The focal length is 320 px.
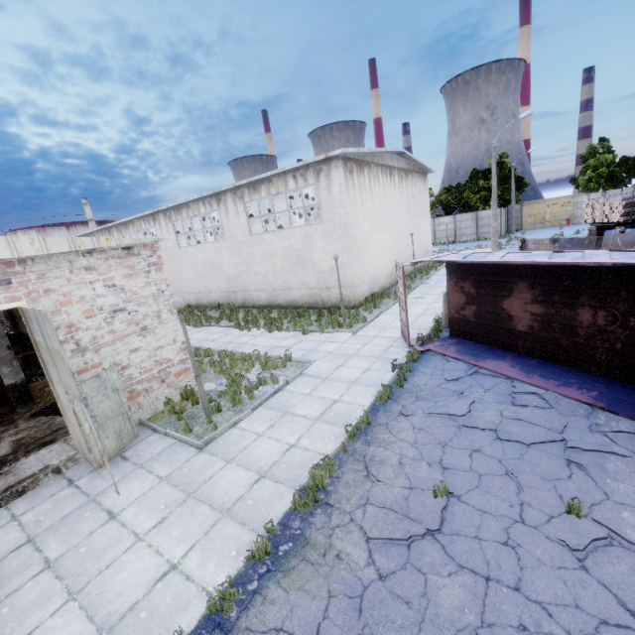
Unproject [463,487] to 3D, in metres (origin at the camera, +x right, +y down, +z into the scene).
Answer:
(2.49, 2.89, 5.40)

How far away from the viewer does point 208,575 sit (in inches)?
182

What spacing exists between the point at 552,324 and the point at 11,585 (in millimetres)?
12181

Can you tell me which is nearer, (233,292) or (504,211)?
(233,292)

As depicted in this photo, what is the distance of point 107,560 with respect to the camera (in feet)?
16.8

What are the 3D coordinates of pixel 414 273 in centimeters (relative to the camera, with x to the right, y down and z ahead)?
(720, -329, 2362)

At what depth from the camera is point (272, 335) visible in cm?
1554

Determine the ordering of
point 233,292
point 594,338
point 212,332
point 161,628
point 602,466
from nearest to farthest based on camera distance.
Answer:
point 161,628 < point 602,466 < point 594,338 < point 212,332 < point 233,292

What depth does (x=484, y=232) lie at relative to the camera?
138 feet

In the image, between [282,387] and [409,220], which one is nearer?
[282,387]

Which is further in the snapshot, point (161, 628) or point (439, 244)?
point (439, 244)

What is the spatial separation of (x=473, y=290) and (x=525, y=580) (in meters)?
7.96

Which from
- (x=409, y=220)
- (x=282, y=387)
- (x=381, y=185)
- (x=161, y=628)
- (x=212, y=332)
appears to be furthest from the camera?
(x=409, y=220)

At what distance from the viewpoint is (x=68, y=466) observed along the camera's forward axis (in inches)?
304

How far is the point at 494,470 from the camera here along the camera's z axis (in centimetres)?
564

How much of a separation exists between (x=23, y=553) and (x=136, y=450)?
2610 millimetres

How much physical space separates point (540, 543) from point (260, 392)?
7410 millimetres

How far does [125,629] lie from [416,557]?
12.9 feet

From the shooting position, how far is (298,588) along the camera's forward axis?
4266 millimetres

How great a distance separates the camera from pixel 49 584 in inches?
192

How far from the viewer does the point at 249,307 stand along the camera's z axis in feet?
74.1

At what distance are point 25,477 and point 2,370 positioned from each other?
218 inches

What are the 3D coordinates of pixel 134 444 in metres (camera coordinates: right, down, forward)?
(-4.74, 3.30, 8.22)
